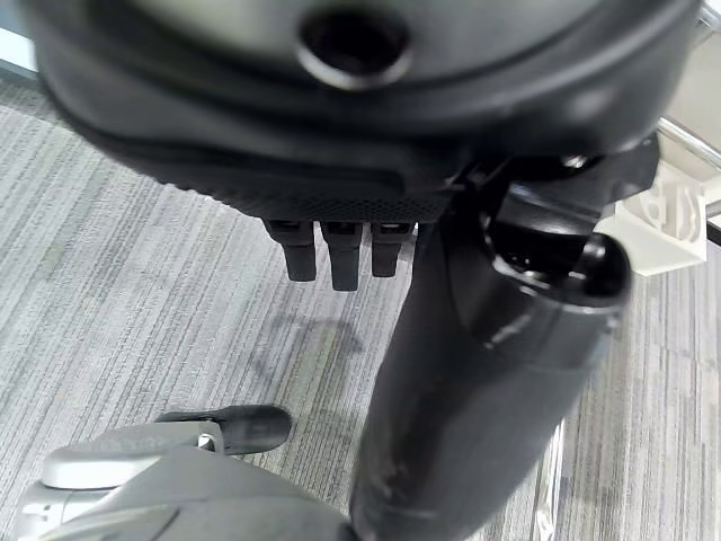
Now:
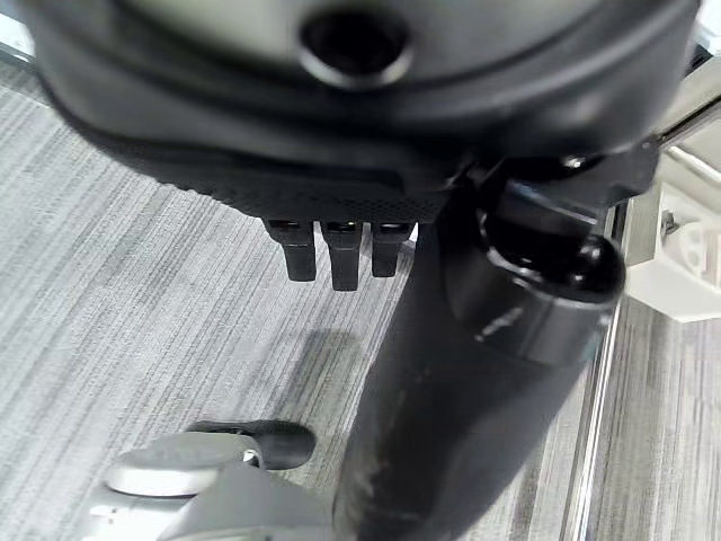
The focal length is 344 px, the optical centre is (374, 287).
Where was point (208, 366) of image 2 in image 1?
[171, 356]
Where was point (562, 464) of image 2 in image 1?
hidden
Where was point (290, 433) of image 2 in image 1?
[265, 416]
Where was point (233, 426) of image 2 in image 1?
[204, 415]
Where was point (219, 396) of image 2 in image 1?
[185, 385]
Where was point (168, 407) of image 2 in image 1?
[131, 401]
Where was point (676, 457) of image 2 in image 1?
[645, 404]
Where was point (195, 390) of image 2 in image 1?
[159, 382]
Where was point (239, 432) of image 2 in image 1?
[208, 420]
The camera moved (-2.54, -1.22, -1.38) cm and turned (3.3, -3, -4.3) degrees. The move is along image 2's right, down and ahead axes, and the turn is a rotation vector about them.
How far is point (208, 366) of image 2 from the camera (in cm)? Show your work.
Match in image 1: (171, 356)
Lens distortion: small
Without the rotation = (171, 356) rotated by (-3.3, 3, 4.3) degrees = (187, 360)
Shift in x = 187 - 208 = -21 px
Pixels from centre = 187 - 374 = -187 px
Depth = (focal length · move right - pixels from centre · move ahead) / shift = (344 · (-2.54) - (-187) · (-1.38)) / (-21) = (-873.76 - 258.06) / (-21) = -1131.82 / (-21) = 53.9 cm
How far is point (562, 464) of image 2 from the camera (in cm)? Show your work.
Match in image 1: hidden, so can't triangulate
Depth ≈ 64.2 cm
